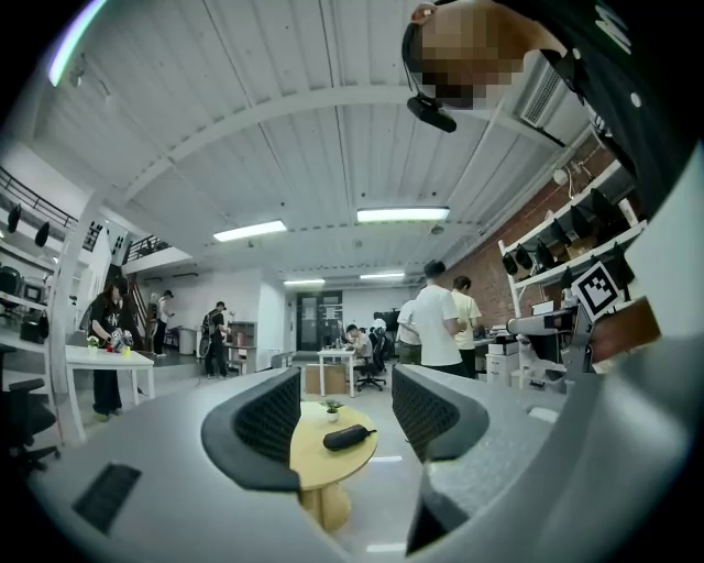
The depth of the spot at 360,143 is 5 ft.
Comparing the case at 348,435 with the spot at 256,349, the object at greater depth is the spot at 256,349.
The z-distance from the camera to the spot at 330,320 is 17 ft.
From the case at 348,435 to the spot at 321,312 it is 16 ft.
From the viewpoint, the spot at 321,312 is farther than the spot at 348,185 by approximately 11 ft.
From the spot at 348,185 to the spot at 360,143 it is 2 ft.
